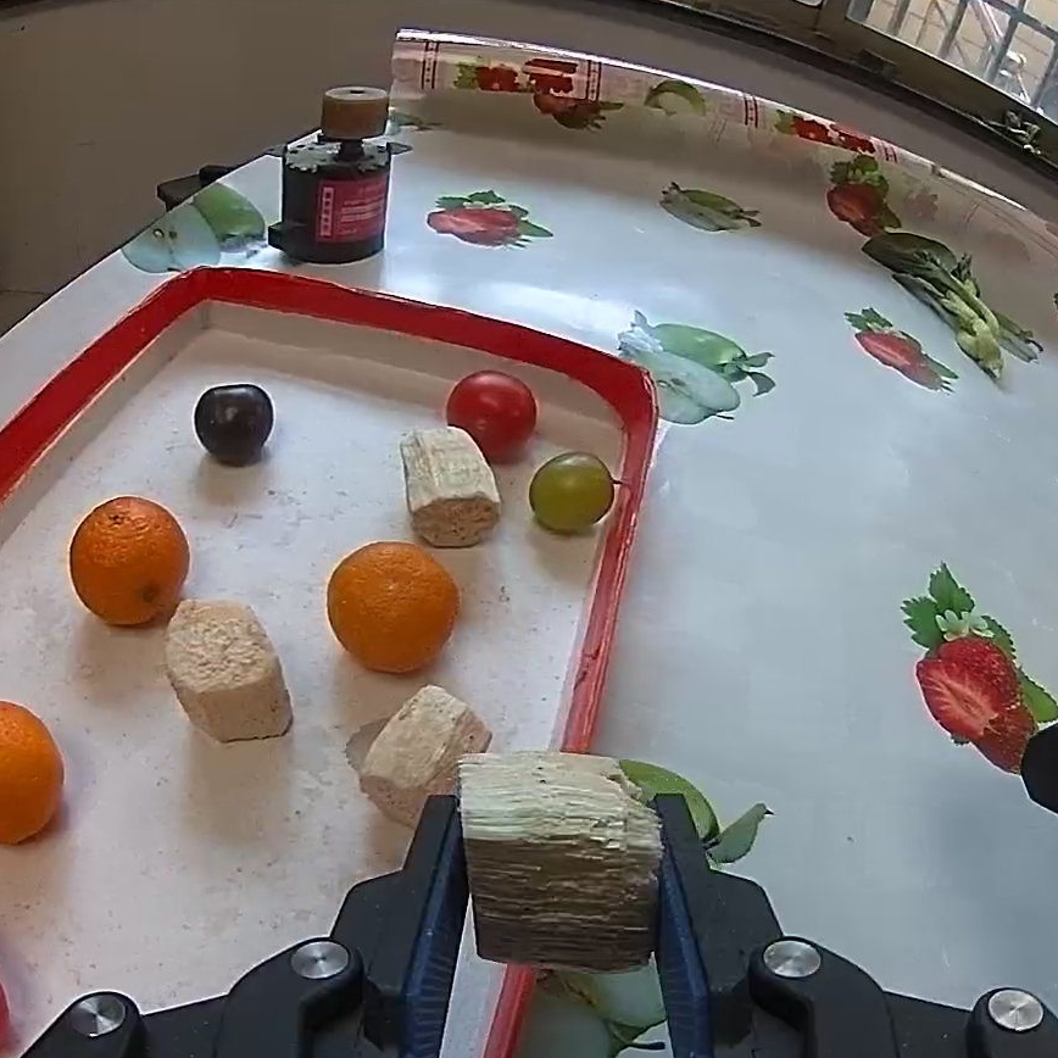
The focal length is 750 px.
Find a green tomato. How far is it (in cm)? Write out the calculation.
Pixel: (569, 491)
Opposite edges: (528, 494), (614, 494)
Apparent span = 614 - 528 = 86 px
True span ~ 2.8 cm
Distance = focal length * true span / apparent span = 750 * 2.8 / 86 = 24.4 cm
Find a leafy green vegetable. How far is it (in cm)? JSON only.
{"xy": [950, 293], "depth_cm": 47.8}
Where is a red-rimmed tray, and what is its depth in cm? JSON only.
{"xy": [633, 505], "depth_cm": 23.1}
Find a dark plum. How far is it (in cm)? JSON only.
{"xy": [233, 422], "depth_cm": 23.1}
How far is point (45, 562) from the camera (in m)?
0.20
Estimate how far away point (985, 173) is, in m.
1.05
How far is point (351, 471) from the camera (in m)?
0.25
